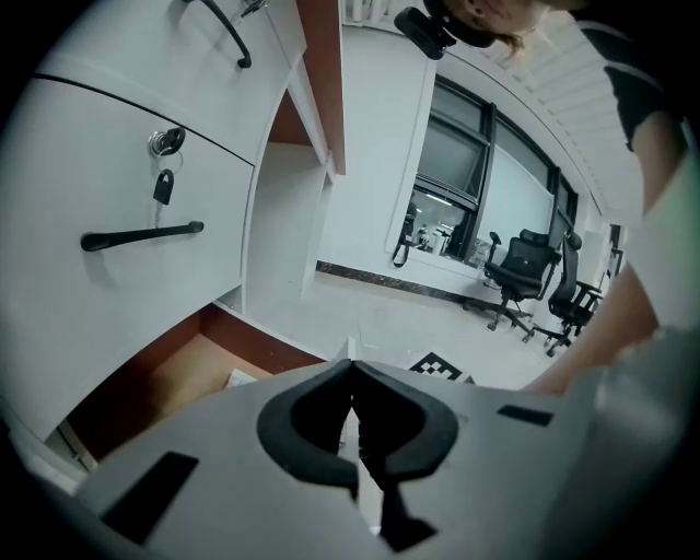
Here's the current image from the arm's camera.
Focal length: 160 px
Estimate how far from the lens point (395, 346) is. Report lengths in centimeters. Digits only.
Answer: 64.8
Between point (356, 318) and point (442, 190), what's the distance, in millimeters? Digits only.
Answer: 1604
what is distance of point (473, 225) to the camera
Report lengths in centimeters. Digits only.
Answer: 157.9
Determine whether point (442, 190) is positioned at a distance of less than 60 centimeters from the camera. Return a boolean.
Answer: False
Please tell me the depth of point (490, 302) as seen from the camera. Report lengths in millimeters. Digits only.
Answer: 1526
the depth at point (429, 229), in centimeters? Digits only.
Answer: 165.3
